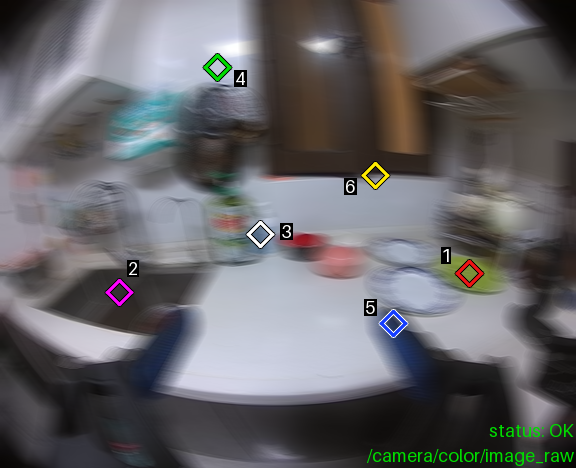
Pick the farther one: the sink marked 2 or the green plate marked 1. the sink
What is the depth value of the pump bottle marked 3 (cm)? about 71.3 cm
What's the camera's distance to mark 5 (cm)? about 9.2 cm
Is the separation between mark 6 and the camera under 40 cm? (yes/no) no
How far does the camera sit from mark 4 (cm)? about 55.8 cm
